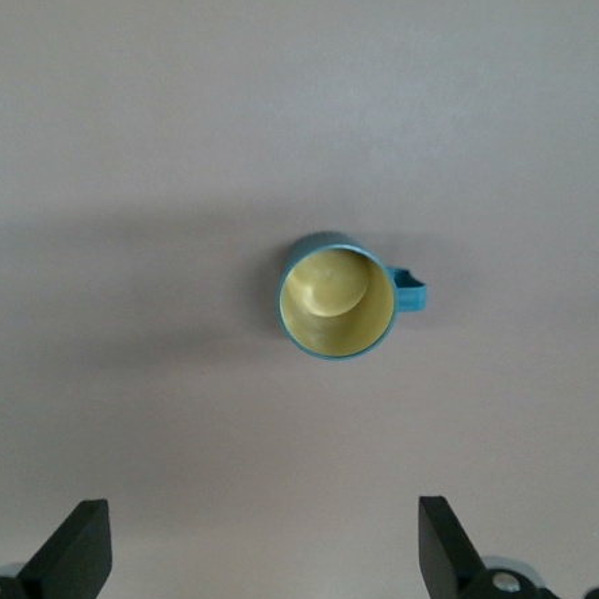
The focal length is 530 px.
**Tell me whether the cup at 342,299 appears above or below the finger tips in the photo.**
above

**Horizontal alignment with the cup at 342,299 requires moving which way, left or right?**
right

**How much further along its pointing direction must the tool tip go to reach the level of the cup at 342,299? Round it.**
approx. 0.29 m

